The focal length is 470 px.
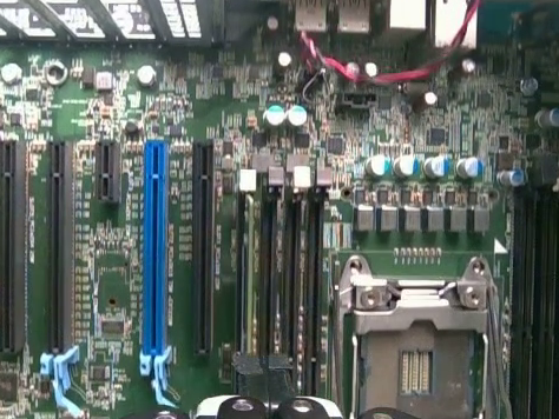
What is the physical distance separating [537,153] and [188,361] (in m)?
0.18

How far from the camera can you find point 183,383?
20.7 cm

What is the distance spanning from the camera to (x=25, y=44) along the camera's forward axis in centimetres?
19.0

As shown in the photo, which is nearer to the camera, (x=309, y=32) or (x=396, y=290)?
(x=309, y=32)

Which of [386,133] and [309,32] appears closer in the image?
[309,32]

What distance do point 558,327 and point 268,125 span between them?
161mm

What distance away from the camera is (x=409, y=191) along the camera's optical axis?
0.21 metres

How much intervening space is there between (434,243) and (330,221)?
0.05m

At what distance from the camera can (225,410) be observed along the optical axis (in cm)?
9.6

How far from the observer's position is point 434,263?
0.713 ft

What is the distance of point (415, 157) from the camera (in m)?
0.21

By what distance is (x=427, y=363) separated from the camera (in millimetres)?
217

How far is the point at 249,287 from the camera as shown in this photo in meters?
0.21

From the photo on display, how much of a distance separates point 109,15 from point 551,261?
0.22m

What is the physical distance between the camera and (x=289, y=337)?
20.9 centimetres

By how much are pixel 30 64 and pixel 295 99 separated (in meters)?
0.12

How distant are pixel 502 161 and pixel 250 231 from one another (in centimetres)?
11.8

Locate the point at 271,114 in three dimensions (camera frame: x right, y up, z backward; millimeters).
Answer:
(-3, 40, -196)

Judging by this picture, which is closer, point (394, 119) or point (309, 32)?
point (309, 32)

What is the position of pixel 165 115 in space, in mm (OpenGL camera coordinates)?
(-50, 41, -200)

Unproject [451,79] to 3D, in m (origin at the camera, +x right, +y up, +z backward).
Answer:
(0.077, 0.059, -0.213)
